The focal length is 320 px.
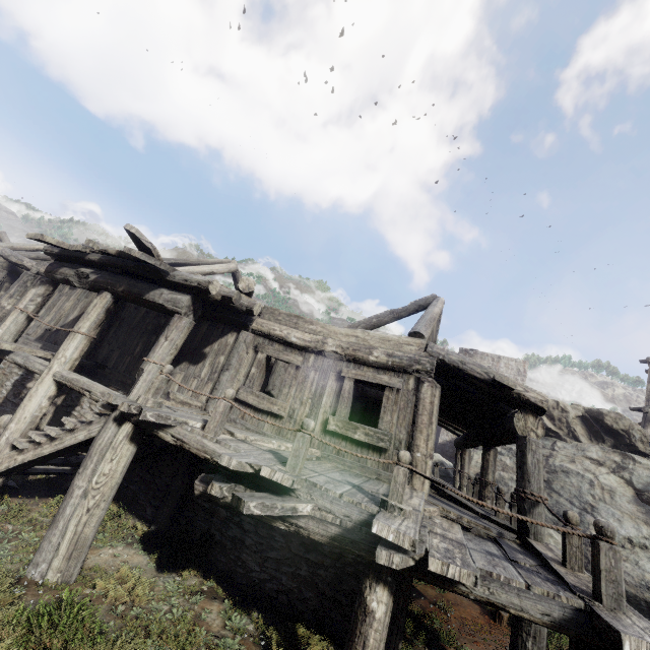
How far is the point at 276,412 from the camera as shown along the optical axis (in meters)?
7.38

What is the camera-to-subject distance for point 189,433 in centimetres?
525

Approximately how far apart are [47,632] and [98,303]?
552 cm

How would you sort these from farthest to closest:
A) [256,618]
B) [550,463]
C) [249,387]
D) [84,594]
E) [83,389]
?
[550,463] → [249,387] → [83,389] → [256,618] → [84,594]

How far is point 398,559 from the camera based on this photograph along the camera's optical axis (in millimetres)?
3383

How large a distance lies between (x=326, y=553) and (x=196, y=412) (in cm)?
383

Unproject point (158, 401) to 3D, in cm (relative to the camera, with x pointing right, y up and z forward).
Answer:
(-303, -140, 592)

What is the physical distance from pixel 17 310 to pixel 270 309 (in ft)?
19.6

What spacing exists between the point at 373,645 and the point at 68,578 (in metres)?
4.71

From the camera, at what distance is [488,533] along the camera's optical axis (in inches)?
219

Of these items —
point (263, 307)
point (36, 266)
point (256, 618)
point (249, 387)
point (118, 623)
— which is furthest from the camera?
point (36, 266)

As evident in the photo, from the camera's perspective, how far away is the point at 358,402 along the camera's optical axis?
1351 cm

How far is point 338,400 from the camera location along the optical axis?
720 cm

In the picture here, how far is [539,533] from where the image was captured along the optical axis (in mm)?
5445

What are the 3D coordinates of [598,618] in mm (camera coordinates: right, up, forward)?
(2606, -2789, 3094)

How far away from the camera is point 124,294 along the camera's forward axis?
23.2 feet

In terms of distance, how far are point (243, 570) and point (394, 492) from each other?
13.4 ft

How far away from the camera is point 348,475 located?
19.4ft

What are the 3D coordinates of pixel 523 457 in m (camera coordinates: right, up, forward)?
(3.64, -2.43, 5.96)

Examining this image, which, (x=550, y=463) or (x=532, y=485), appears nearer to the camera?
(x=532, y=485)

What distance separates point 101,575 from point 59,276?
6.49 m

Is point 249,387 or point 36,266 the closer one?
point 249,387

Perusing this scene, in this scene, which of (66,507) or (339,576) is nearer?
(66,507)
